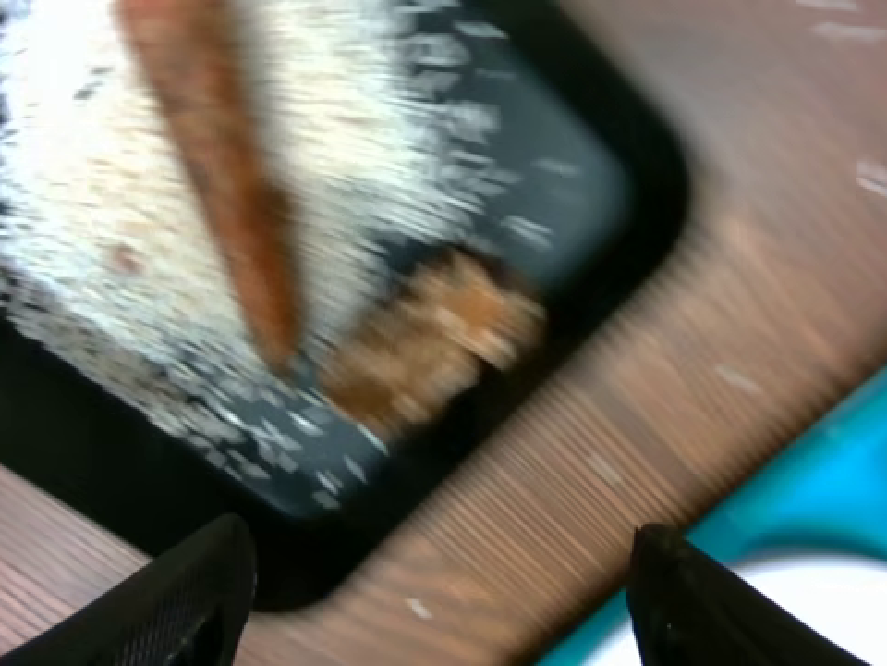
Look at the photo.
need to line up on the sausage near <180, 37>, how much each way
Answer in centimeters. Round it.

left: 6, up: 7

need to line up on the black tray near <586, 141>, how much each way
Answer in centimeters. Round it.

right: 4, up: 5

Estimate the distance between the camera and the teal tray near <850, 496>. Answer in centimeters. Round it. Digits only.

22

The teal tray near <850, 496>: left or right of the hand?

right

How far forward, along the gripper's axis, is the sausage near <180, 37> from the tips of the jaws in centimeters? Round it. Digits only.

9

